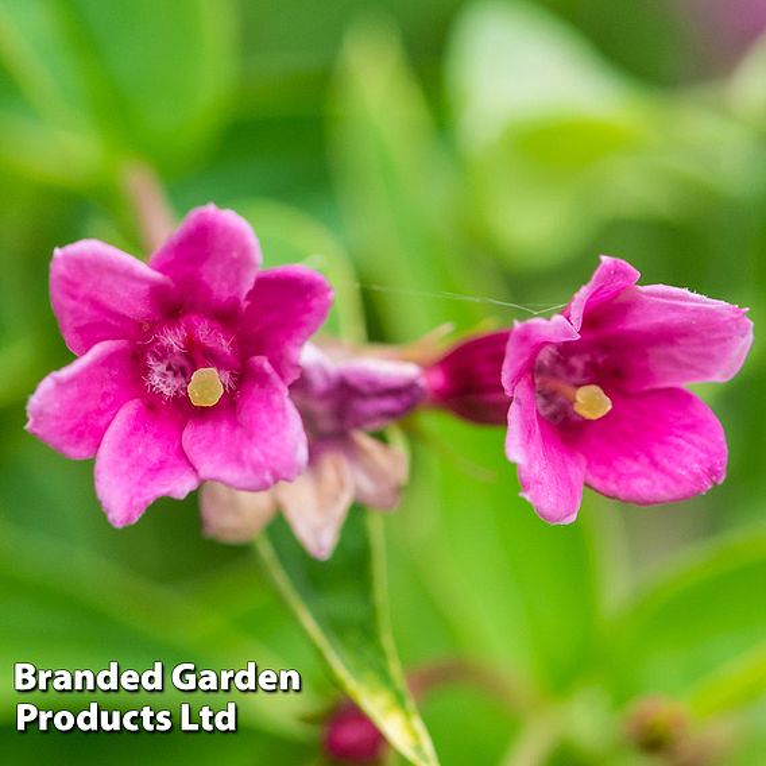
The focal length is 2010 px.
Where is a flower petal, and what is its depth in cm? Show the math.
Location: (669, 337)
Edge pixels: (583, 332), (751, 341)
Size in the image = sqrt((751 - 583)^2 + (341 - 332)^2) = 168 px
True size: about 1.6 cm
Distance from the camera = focal length * true size / size in the image = 2010 * 1.6 / 168 = 19.1 cm
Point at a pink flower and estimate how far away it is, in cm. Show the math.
Location: (178, 364)
Edge pixels: (97, 494), (256, 240)
Size in the image = sqrt((256 - 97)^2 + (494 - 240)^2) = 300 px
True size: about 2.8 cm
Distance from the camera = focal length * true size / size in the image = 2010 * 2.8 / 300 = 18.8 cm
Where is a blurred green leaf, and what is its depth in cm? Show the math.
Location: (395, 186)
Edge pixels: (360, 24), (428, 329)
Size in the image = sqrt((428 - 360)^2 + (329 - 24)^2) = 312 px
True size: about 4.3 cm
Distance from the camera = focal length * true size / size in the image = 2010 * 4.3 / 312 = 27.7 cm
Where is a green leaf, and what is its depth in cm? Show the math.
Location: (359, 548)
Edge pixels: (290, 208), (403, 754)
Size in the image = sqrt((403 - 290)^2 + (754 - 208)^2) = 558 px
True size: about 5.7 cm
Distance from the camera = focal length * true size / size in the image = 2010 * 5.7 / 558 = 20.5 cm
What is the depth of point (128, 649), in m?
0.25
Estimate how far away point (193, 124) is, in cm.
27.9
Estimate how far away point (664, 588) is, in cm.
24.5
